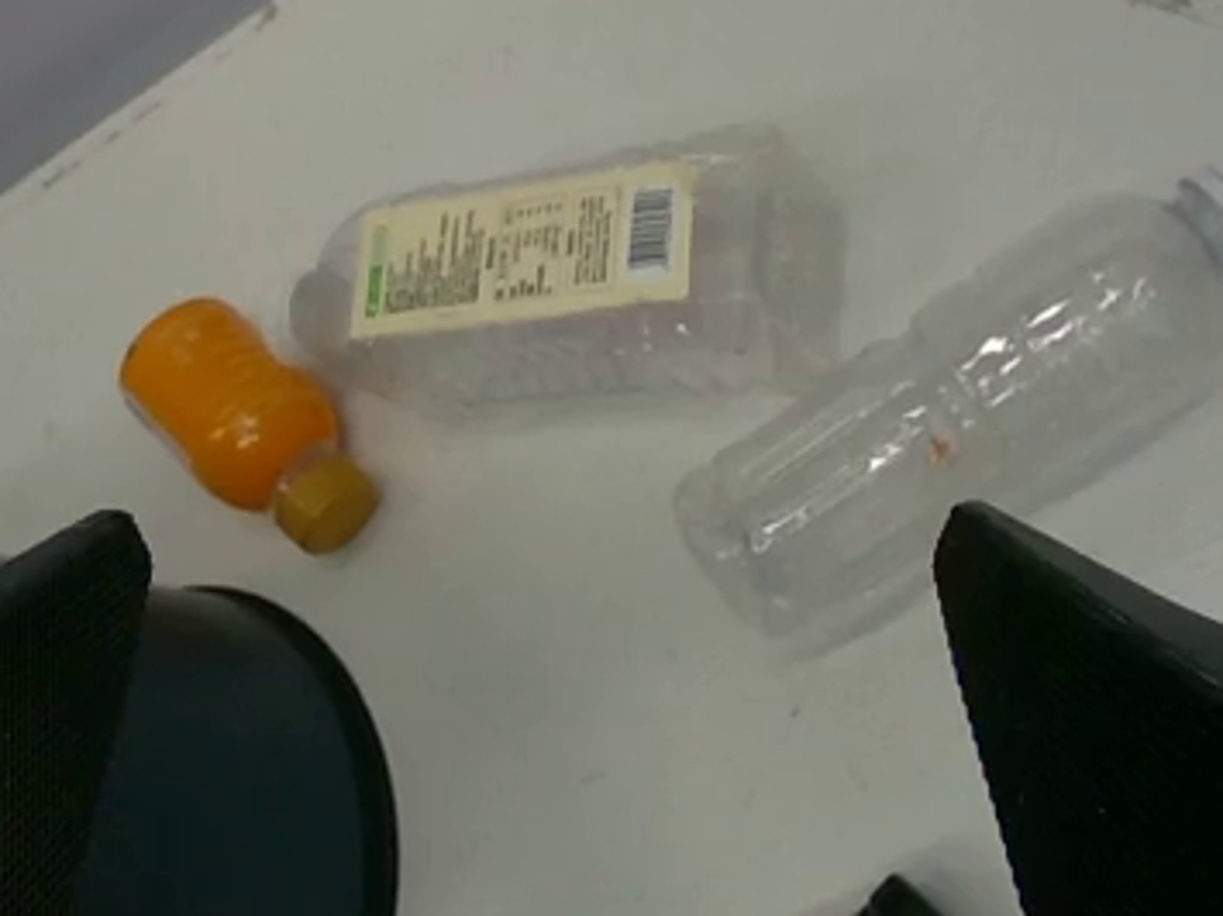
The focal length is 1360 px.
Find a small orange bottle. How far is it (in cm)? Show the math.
Location: (256, 425)
Edges: (150, 324), (357, 531)
Span in the image = √((357 - 150)² + (531 - 324)²) = 293 px
Actual span ≈ 12.4 cm
Distance = focal length × actual span / span in the image = 1360 × 12.4 / 293 = 57.6 cm
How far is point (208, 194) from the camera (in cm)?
67.5
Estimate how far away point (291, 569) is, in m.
0.579
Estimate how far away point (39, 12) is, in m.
0.705
